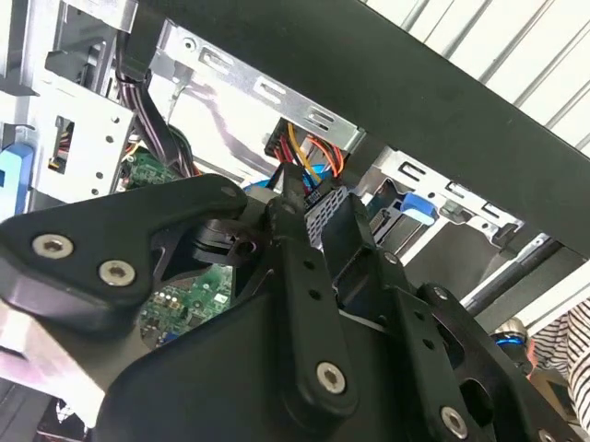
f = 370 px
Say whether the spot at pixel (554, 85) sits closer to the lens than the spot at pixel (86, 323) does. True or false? false
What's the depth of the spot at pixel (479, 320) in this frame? 8.0 inches
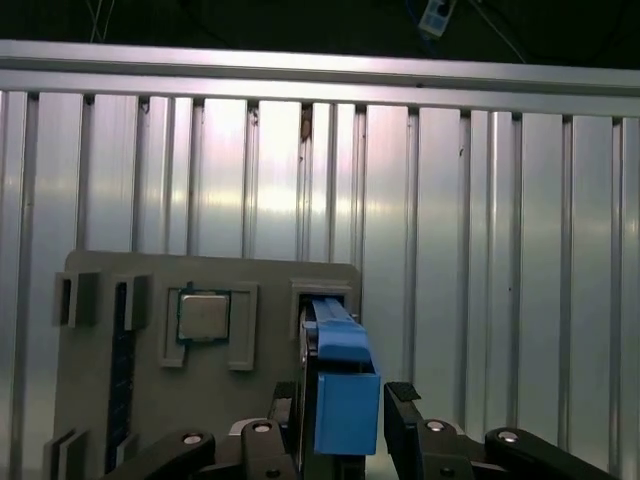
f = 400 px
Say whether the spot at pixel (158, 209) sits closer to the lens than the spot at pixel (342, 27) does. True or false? true
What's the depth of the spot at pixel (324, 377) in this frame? 5.1 inches
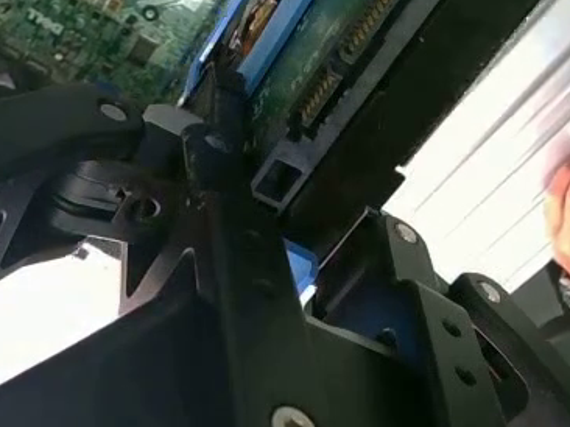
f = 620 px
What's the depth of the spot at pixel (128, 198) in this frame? 4.2 inches
